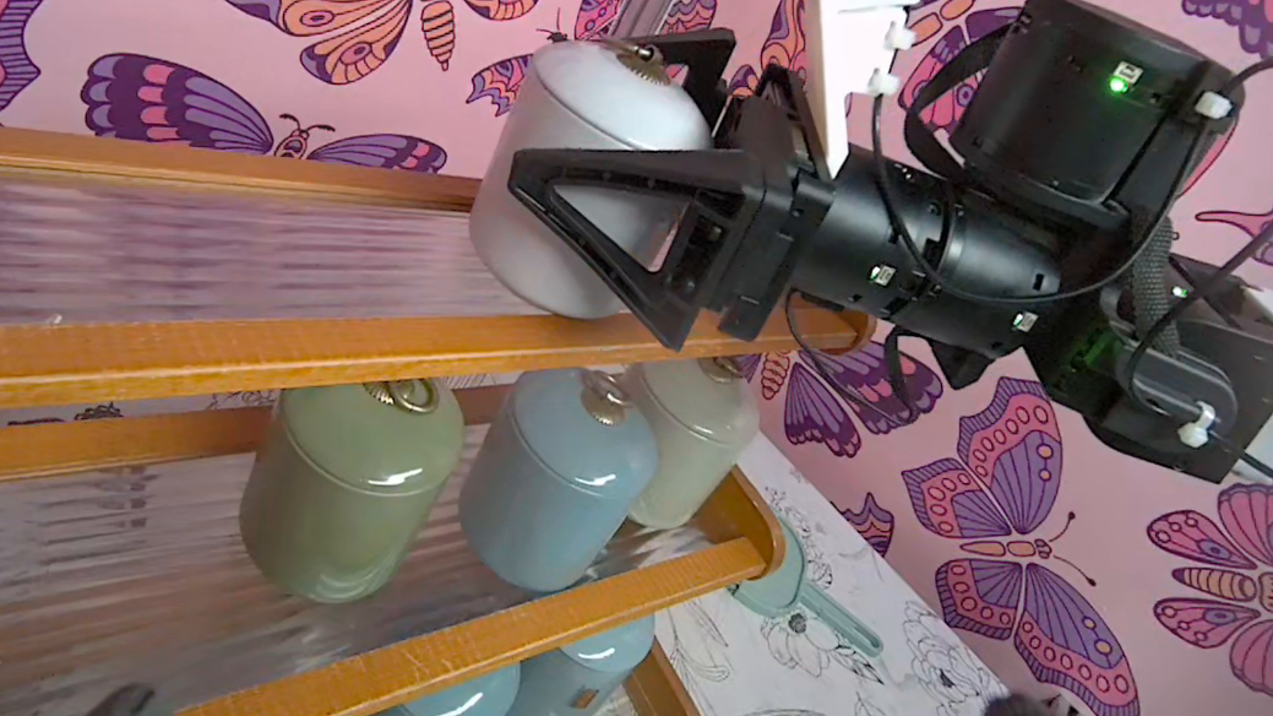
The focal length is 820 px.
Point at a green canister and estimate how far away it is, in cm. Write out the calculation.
Pixel: (360, 455)
Endpoints: (262, 449), (428, 511)
Apparent size = sqrt((428 - 262)**2 + (511 - 449)**2) = 177 px
Physical size ~ 6.7 cm
Distance from the camera = focal length * physical size / apparent size = 820 * 6.7 / 177 = 31.0 cm
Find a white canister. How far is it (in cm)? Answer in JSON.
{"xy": [597, 97], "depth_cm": 28.3}
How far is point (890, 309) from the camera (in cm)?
30.7
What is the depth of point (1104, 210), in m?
0.28
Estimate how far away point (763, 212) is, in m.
0.26
